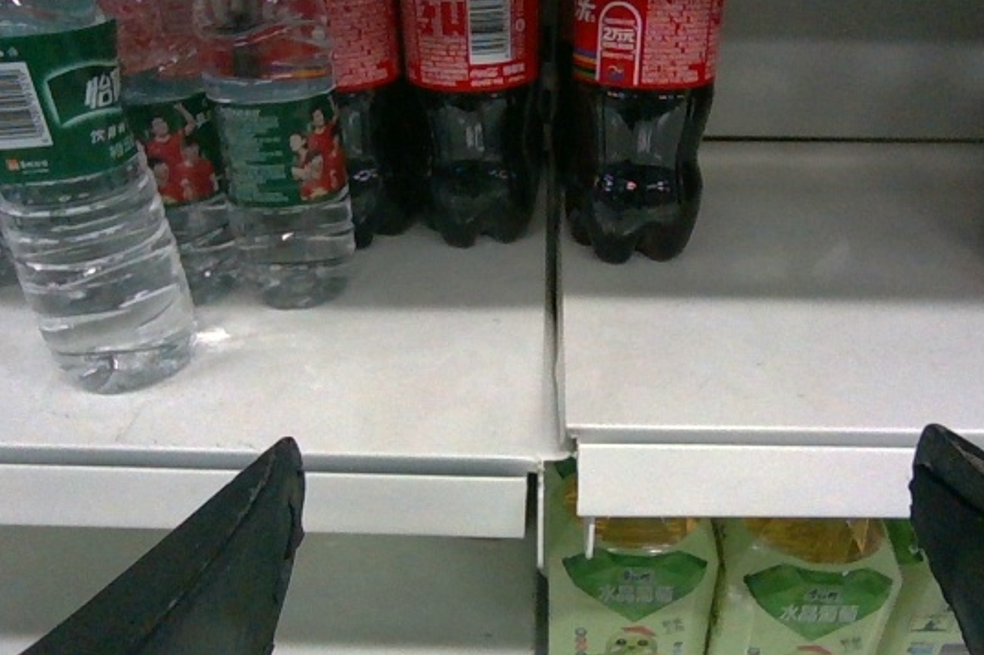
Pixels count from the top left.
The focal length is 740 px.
[INFO] fingertip plane to the bottle at pixel (x=26, y=46): 188mm
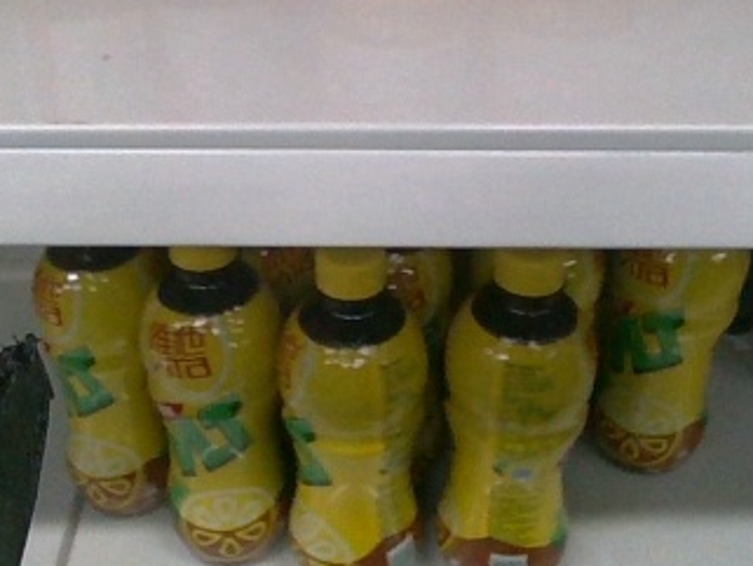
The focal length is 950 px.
[INFO] fingertip plane to the bottle at pixel (x=350, y=346): 229mm
